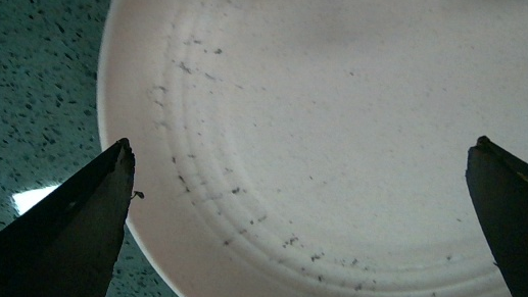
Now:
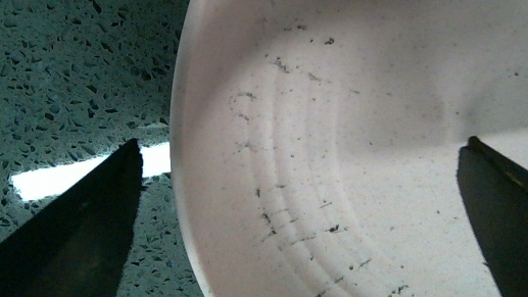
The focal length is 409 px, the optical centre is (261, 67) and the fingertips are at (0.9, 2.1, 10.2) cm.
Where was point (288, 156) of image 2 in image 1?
[196, 134]
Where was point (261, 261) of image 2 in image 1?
[178, 211]
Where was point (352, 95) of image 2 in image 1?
[238, 89]
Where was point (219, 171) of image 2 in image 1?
[140, 140]
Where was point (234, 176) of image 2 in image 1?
[153, 145]
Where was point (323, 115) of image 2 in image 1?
[219, 104]
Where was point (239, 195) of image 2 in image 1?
[158, 160]
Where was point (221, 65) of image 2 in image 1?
[137, 66]
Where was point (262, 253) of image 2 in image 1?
[178, 205]
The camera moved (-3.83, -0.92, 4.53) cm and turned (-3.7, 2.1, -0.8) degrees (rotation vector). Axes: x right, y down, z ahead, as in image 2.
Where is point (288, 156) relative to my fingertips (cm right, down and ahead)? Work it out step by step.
In image 1: (196, 134)
Lens distortion: small
Corrected for the turn = (196, 134) rotated by (3.7, -2.1, 0.8) degrees = (180, 106)
Shift in x = 180 - 288 = -108 px
Pixels from centre = 180 - 261 = -81 px
Depth = (focal length × move right - pixels from centre × move ahead) / shift = (409 × (-3.83) - (-81) × 4.53) / (-108) = (-1566.47 - (-366.93)) / (-108) = -1199.54 / (-108) = 11.1 cm
Right of the camera = (x - centre x) × depth / focal length = (288 - 261) × 11.1 / 409 = 0.7 cm
Down from the camera = (y - centre y) × depth / focal length = (156 - 67) × 11.1 / 409 = 2.4 cm
Offset = (right, down, depth) - fingertips = (0.7, 2.4, 11.1) - (0.9, 2.1, 10.2) = (-0.2, 0.3, 0.9) cm
Would closing now pinch that exact spot? maybe
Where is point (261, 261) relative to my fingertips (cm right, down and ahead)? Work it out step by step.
In image 1: (178, 211)
Lens distortion: small
Corrected for the turn = (178, 211) rotated by (3.7, -2.1, 0.8) degrees = (162, 182)
Shift in x = 162 - 261 = -99 px
Pixels from centre = 162 - 261 = -99 px
Depth = (focal length × move right - pixels from centre × move ahead) / shift = (409 × (-3.83) - (-99) × 4.53) / (-99) = (-1566.47 - (-448.47)) / (-99) = -1118 / (-99) = 11.3 cm
Right of the camera = (x - centre x) × depth / focal length = (261 - 261) × 11.3 / 409 = 0.0 cm
Down from the camera = (y - centre y) × depth / focal length = (261 - 67) × 11.3 / 409 = 5.4 cm
Offset = (right, down, depth) - fingertips = (0.0, 5.4, 11.3) - (0.9, 2.1, 10.2) = (-0.9, 3.3, 1.1) cm
Would closing now pinch that exact spot? no
